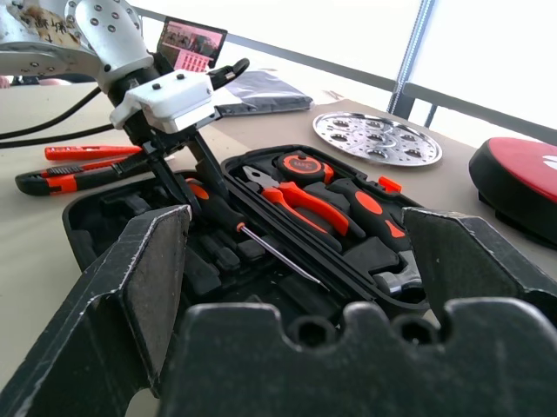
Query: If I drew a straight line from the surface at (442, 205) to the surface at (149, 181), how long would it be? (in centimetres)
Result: 34.5cm
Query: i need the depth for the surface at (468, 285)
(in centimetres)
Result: 7.2cm
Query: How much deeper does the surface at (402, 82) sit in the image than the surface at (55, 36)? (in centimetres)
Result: 57.5cm
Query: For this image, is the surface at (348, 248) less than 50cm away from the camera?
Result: yes
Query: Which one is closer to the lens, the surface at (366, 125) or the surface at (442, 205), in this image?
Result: the surface at (442, 205)
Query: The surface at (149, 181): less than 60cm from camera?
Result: yes
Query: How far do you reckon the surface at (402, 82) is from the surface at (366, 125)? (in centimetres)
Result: 29.2cm
